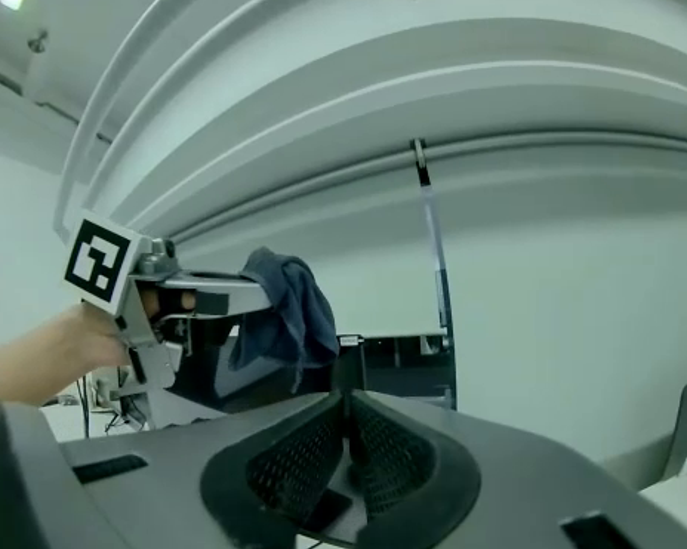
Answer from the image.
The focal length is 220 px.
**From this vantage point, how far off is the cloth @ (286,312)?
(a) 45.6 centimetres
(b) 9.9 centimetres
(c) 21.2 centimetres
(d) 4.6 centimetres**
(c)

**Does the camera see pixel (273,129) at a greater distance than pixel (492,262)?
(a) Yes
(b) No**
(a)

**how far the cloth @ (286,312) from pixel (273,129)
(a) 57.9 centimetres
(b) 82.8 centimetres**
(b)

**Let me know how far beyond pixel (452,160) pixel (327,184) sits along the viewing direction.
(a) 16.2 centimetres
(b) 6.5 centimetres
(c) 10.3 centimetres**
(a)

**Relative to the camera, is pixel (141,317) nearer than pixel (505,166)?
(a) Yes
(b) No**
(a)

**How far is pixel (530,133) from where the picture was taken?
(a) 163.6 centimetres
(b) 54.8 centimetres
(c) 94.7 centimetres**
(b)

